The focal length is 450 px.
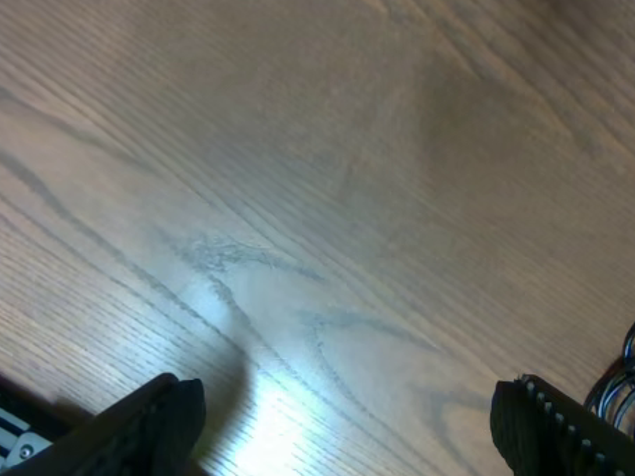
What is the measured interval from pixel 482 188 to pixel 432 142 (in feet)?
0.163

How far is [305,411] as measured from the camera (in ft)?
1.150

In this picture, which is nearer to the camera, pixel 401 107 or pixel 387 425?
pixel 401 107

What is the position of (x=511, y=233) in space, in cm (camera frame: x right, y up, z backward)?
(14.3, 0.4, -32.3)

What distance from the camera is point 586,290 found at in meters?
0.324

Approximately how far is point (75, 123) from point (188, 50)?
0.097 m

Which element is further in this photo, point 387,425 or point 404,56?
point 387,425

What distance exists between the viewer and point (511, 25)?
30.7 cm

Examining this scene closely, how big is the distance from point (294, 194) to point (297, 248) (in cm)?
4.0

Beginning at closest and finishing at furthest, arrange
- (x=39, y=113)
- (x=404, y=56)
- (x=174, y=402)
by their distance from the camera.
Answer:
(x=174, y=402) < (x=404, y=56) < (x=39, y=113)

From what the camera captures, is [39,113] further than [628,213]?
Yes

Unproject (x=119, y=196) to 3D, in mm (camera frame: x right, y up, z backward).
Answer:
(-144, 30, -341)

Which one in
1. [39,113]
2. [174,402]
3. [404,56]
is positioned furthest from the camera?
[39,113]

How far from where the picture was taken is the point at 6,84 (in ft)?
1.107

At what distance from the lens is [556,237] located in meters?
0.321

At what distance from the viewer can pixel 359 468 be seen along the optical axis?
35.3 cm

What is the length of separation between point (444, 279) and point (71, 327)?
285 millimetres

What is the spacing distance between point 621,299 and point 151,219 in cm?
35.7

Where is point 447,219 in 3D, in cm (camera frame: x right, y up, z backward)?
(9.6, 1.4, -32.6)

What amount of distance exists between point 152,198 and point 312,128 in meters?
0.128

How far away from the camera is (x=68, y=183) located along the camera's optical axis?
343 mm

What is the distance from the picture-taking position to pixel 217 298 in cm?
34.5

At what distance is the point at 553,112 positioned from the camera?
0.312 meters
